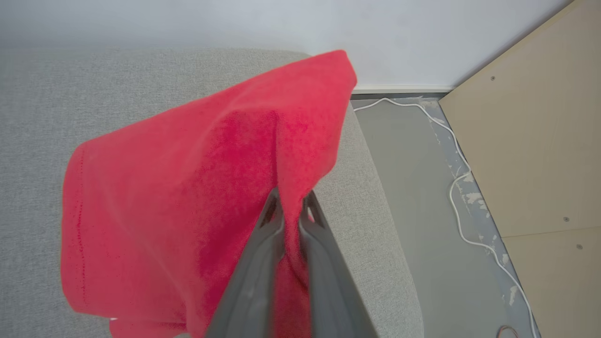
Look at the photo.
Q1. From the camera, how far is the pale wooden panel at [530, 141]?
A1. around 67.4 cm

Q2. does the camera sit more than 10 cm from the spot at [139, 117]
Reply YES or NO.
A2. YES

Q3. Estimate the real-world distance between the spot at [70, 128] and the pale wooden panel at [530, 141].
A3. around 103.6 cm

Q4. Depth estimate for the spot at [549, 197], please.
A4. around 63.7 cm

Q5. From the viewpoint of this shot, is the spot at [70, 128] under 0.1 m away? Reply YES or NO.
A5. NO

